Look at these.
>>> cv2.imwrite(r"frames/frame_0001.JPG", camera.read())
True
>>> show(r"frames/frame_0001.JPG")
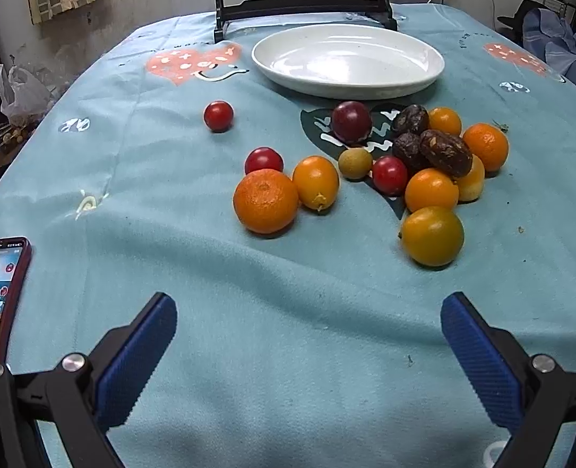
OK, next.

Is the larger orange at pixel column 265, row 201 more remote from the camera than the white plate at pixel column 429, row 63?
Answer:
No.
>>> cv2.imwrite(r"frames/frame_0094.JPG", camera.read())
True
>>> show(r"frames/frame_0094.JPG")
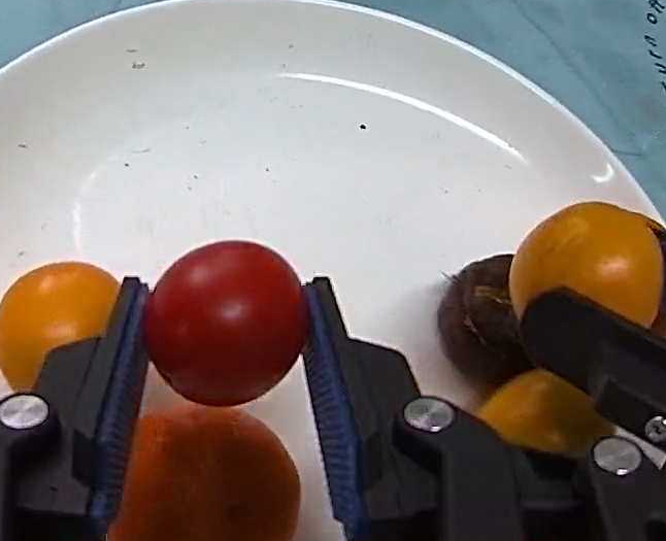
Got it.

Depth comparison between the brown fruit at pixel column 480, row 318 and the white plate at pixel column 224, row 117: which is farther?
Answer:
The white plate.
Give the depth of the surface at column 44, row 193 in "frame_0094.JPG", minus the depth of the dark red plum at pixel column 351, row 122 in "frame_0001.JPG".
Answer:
-94 mm.
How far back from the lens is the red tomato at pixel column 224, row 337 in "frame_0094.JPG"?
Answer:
106 mm.
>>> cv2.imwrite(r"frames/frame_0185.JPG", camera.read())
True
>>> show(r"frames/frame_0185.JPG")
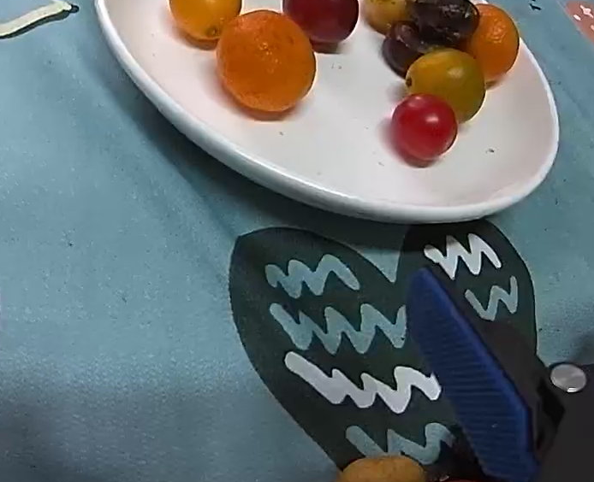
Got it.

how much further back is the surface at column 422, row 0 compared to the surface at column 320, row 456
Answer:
88 mm.
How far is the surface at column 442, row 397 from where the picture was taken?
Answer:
193 mm.
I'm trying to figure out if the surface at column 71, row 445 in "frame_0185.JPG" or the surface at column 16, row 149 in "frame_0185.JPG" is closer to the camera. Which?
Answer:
The surface at column 71, row 445 in "frame_0185.JPG".
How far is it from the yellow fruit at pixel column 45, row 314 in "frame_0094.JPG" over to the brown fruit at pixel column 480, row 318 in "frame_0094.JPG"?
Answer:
117 mm.
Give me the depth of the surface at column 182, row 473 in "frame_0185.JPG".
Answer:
147 mm.
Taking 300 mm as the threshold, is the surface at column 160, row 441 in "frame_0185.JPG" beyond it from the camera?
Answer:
No.
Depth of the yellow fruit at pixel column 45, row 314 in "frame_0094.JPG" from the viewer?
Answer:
132 mm.
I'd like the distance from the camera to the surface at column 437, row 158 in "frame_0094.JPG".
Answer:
237 mm.
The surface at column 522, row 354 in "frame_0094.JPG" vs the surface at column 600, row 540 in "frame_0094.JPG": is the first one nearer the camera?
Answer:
No.
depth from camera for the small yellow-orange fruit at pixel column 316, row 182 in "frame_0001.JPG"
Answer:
223 mm.
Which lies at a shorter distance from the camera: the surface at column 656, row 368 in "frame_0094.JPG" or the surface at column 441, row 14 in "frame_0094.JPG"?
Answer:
The surface at column 656, row 368 in "frame_0094.JPG".
